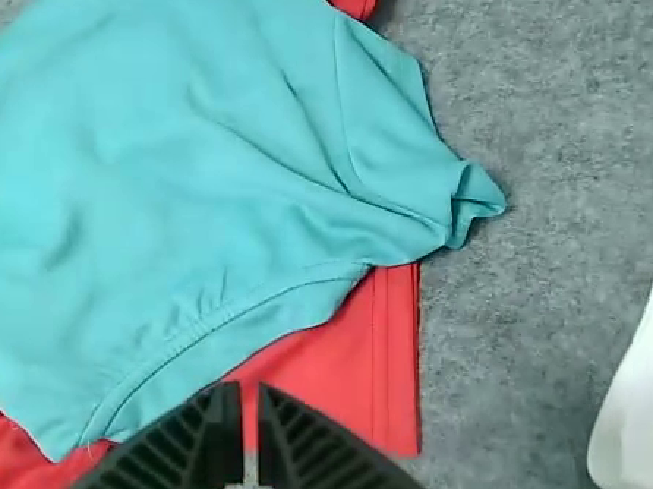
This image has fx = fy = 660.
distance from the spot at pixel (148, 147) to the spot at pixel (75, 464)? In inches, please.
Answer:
5.8 in
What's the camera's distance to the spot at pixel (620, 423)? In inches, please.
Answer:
9.8 in
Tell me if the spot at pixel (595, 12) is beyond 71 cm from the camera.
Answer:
no
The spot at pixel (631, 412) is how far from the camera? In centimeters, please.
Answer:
25.1 cm
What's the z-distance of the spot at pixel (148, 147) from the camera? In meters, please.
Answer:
0.311 m
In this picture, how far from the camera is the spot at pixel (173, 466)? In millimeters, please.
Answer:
101 mm
